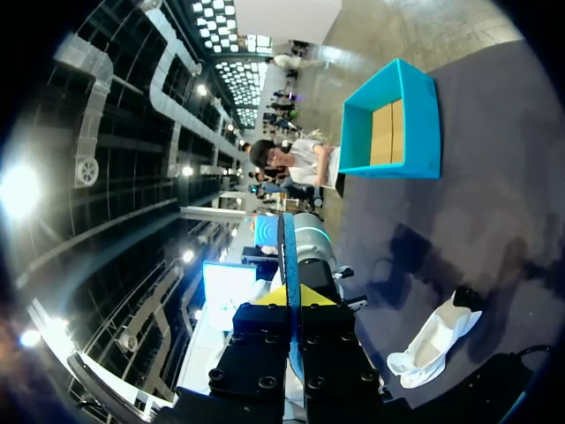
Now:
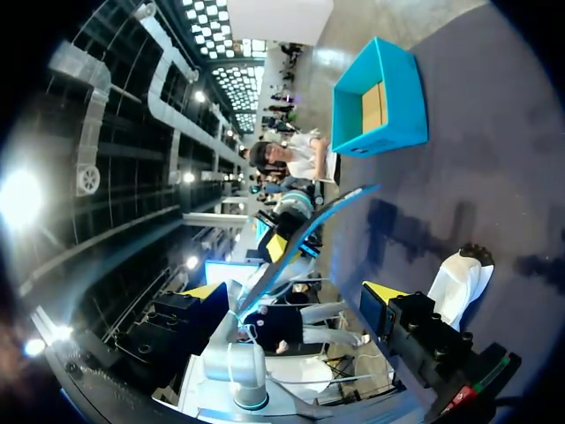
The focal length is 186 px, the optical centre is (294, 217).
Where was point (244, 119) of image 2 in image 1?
[246, 114]
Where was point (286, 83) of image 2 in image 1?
[289, 80]
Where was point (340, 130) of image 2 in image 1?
[348, 149]
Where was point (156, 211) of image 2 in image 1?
[154, 204]
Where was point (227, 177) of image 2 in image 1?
[226, 171]
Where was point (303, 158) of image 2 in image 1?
[305, 164]
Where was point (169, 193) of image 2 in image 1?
[168, 186]
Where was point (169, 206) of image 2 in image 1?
[167, 199]
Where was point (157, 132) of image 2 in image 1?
[157, 125]
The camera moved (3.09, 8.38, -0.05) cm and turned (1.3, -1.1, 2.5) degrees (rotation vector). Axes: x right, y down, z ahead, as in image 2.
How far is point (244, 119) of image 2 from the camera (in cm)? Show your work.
Same point in image 1: (246, 114)
Lens distortion: too large to triangulate
Depth by eye ~ 685.6 cm
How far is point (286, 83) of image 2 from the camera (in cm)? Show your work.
Same point in image 1: (289, 80)
Lens distortion: too large to triangulate
Depth by eye ~ 590.2 cm
